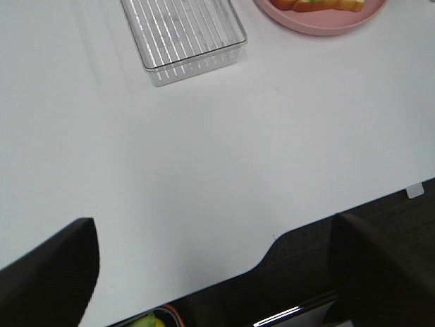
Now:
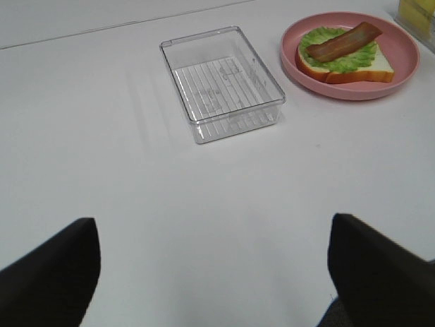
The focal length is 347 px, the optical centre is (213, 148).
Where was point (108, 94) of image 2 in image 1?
[49, 18]
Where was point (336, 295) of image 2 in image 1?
[281, 239]
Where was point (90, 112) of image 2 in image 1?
[31, 44]
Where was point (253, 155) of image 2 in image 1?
[213, 100]
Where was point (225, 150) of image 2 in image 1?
[184, 93]
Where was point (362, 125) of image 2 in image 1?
[323, 64]
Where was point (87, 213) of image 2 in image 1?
[45, 167]
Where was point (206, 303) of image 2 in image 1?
[167, 250]
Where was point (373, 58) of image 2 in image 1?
out of view
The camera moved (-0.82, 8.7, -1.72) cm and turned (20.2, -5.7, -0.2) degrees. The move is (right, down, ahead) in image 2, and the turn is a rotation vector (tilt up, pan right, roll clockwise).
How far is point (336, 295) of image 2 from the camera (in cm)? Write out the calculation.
Same point in image 1: (281, 239)
Lens distortion: small
Without the rotation = (281, 239) rotated by (-20.2, 5.7, 0.2) degrees = (334, 396)
Shift in y = 396 - 295 = 101 px
Pixels from centre = 396 - 148 = 248 px
Depth = (focal length × move down - pixels from centre × move ahead) / shift = (347 × 8.7 - 248 × (-1.72)) / 101 = (3018.9 - (-426.56)) / 101 = 3445.46 / 101 = 34.1 cm
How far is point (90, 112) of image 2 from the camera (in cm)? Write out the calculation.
Same point in image 1: (31, 44)
Lens distortion: small
Without the rotation = (31, 44) rotated by (-20.2, 5.7, 0.2) degrees = (79, 171)
Shift in y = 171 - 112 = 59 px
Pixels from centre = 171 - 148 = 23 px
Depth = (focal length × move down - pixels from centre × move ahead) / shift = (347 × 8.7 - 23 × (-1.72)) / 59 = (3018.9 - (-39.56)) / 59 = 3058.46 / 59 = 51.8 cm
